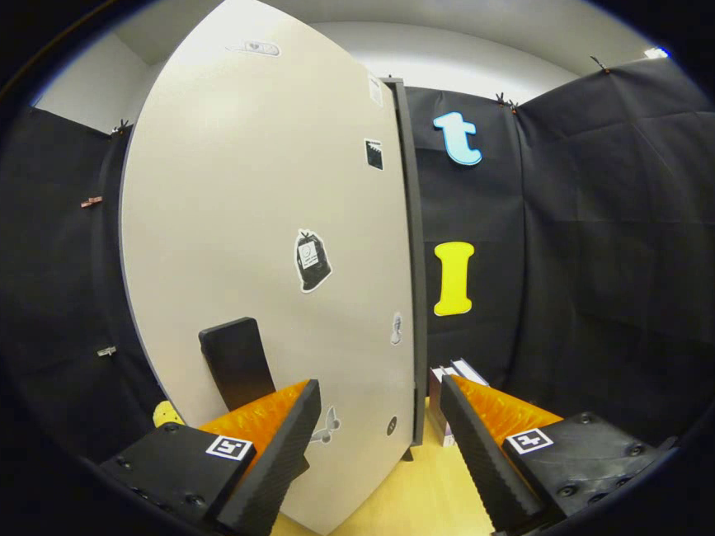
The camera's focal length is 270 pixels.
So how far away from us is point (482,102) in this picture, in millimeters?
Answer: 903
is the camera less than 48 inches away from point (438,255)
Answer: yes
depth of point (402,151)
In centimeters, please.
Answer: 38.6
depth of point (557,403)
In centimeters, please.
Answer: 77.4
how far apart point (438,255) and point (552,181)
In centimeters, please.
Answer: 59.8
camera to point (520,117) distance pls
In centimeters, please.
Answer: 89.2
